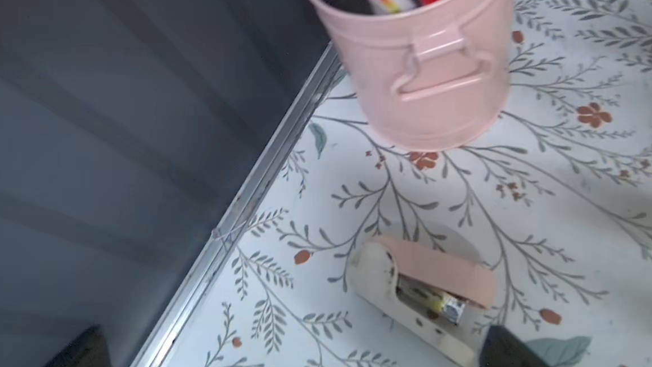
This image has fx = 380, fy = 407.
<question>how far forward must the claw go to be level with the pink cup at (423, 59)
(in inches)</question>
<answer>The pink cup at (423, 59) is 3.4 in ahead.</answer>
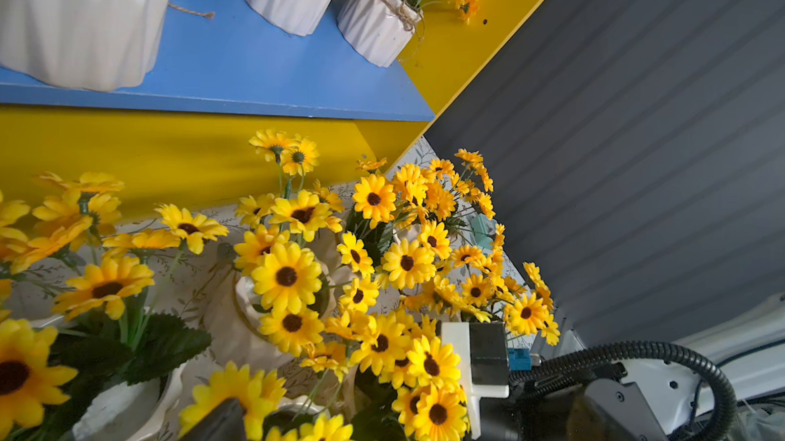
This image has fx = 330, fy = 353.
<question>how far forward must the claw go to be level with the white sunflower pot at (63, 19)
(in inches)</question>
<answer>The white sunflower pot at (63, 19) is 4.4 in ahead.</answer>
